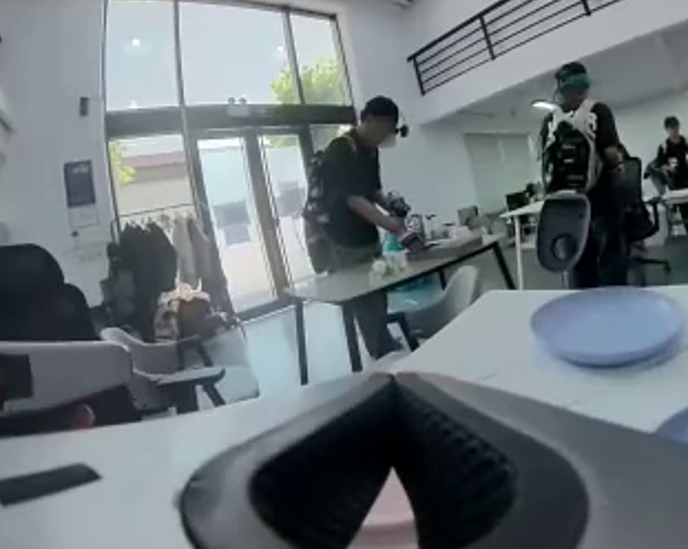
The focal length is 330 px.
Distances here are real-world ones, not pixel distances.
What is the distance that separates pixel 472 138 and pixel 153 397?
6.553 m

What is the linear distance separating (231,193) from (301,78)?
2058 mm

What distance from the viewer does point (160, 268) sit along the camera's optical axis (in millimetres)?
3240

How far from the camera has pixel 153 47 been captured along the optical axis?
334.1cm

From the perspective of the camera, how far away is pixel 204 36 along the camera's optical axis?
3.633 m

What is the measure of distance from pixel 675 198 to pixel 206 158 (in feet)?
17.853

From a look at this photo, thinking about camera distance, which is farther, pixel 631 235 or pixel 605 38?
pixel 605 38

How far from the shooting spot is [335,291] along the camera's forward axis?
1447 millimetres

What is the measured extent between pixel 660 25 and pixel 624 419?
14.107 ft

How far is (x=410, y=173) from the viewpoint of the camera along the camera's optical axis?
5.133 meters

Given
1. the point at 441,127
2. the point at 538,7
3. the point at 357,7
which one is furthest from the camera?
the point at 441,127

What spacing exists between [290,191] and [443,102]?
2848 millimetres

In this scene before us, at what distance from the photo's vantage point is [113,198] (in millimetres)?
3365

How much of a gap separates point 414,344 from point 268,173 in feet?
12.028

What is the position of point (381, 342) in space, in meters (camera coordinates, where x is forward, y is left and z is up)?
(2.242, -0.244, -0.455)

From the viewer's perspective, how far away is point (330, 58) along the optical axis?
4.654 meters

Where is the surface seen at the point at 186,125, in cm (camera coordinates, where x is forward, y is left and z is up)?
(366.4, 195.3, 171.9)

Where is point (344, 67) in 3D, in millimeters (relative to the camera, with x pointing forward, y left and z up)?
(4736, 86, 3299)

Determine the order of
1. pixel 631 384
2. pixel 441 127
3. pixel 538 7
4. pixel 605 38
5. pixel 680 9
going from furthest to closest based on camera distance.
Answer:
pixel 441 127 → pixel 538 7 → pixel 605 38 → pixel 680 9 → pixel 631 384

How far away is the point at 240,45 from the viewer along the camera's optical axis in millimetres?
3889

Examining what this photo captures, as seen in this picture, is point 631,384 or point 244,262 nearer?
point 631,384

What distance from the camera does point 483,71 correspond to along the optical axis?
3.965 m

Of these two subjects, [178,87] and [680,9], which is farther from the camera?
[178,87]
